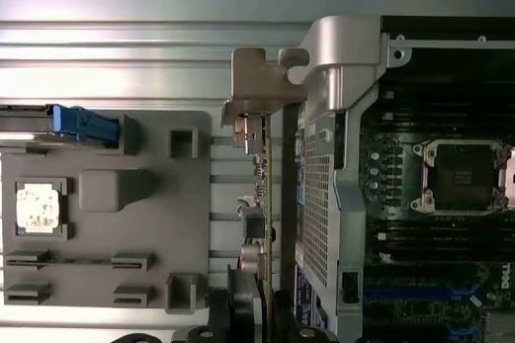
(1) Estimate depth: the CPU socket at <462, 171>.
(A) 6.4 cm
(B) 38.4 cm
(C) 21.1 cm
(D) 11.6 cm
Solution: B
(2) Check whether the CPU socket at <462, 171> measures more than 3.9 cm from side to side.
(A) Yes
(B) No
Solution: A
